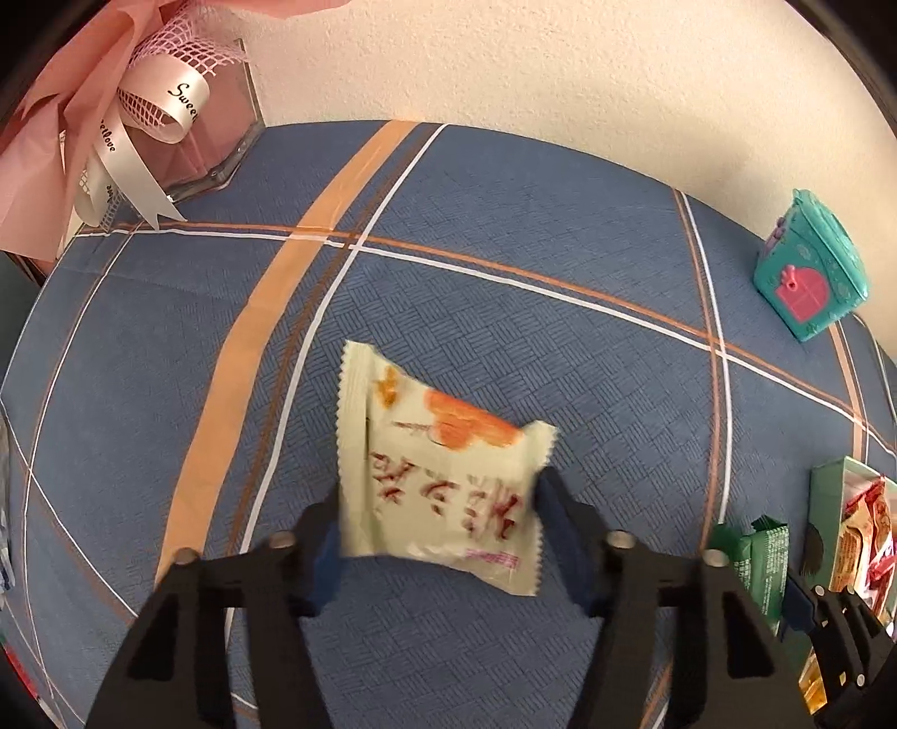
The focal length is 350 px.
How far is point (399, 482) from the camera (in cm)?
10.5
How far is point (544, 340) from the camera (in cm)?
14.3
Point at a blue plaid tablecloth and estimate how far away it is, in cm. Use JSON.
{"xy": [503, 313], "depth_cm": 14.7}
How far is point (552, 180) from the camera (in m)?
0.188
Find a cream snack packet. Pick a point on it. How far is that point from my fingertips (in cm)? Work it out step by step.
Where the fingertips would meet: at (445, 475), depth: about 13.1 cm
Cream snack packet: at (442, 471), depth: about 10.6 cm
Ahead = object depth - fingertip depth = 10.6 - 13.1 = -2.5 cm
Right of the fingertips: about -0.1 cm
Down from the fingertips: about -0.8 cm
Distance = sqrt(ahead^2 + right^2 + down^2) = sqrt((-2.5)^2 + (-0.1)^2 + (-0.8)^2) = 2.6 cm
